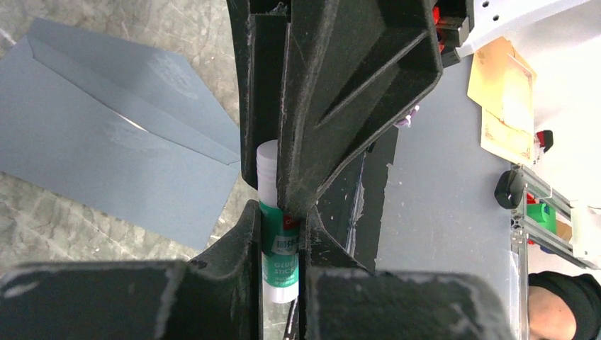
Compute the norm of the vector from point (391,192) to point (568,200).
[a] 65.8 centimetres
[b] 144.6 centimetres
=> a
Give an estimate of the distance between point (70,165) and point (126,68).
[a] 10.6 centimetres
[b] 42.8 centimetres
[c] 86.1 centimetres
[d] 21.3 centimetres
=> a
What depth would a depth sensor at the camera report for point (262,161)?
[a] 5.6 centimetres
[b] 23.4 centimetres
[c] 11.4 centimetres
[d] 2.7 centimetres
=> c
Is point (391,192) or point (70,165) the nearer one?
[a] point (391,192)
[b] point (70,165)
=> b
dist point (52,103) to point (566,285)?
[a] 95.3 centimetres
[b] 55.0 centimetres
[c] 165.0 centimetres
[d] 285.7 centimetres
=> a
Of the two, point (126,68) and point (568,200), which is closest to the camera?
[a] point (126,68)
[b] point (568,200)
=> a
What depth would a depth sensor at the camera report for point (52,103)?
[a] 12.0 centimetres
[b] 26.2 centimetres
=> b
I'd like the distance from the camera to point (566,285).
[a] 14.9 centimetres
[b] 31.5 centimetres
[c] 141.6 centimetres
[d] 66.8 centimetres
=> d
